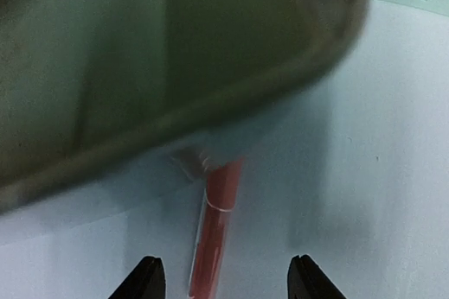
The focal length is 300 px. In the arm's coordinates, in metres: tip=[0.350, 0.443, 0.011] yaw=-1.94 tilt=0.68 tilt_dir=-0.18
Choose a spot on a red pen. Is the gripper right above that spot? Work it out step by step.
Red pen: pixel (214, 244)
Where the gripper would land: (232, 262)
Gap right in the picture ≈ -0.006 m
Gap up in the picture ≈ 0.008 m
Picture right, in the arm's axes = (cos(yaw), sin(yaw)) = (cos(-1.94), sin(-1.94)) = (-0.361, -0.933)
Picture up, in the arm's axes = (-sin(yaw), cos(yaw)) = (0.933, -0.361)
Move = gap right × picture right + gap up × picture up = -0.006 × (-0.361, -0.933) + 0.008 × (0.933, -0.361) = (0.010, 0.003) m
Target = tip + move = (0.350, 0.443) + (0.010, 0.003) = (0.360, 0.446) m
Length of the move = √(0.010² + 0.003²) = 0.010 m
Lined up (within 0.02 m)? 0.010 < 0.02, so yes
